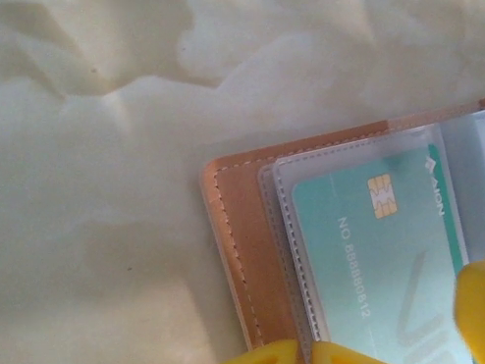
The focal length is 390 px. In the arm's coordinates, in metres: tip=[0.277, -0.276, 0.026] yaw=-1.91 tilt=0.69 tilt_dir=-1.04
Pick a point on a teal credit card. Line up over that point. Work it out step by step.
Teal credit card: pixel (386, 266)
Where the gripper would land: (282, 346)
Offset right in the image ≈ 0.027 m
Offset up in the image ≈ 0.021 m
Image right, in the arm's axes = (cos(yaw), sin(yaw)) = (cos(-1.91), sin(-1.91)) = (-0.333, -0.943)
Image up, in the arm's axes = (-sin(yaw), cos(yaw)) = (0.943, -0.333)
Move = offset right × image right + offset up × image up = 0.027 × (-0.333, -0.943) + 0.021 × (0.943, -0.333) = (0.011, -0.032) m
Target = tip + move = (0.277, -0.276) + (0.011, -0.032) = (0.288, -0.308) m
Distance to move = √(0.011² + (-0.032)²) = 0.034 m
Lined up to begin with (within 0.02 m)? 0.034 ≥ 0.02, so no
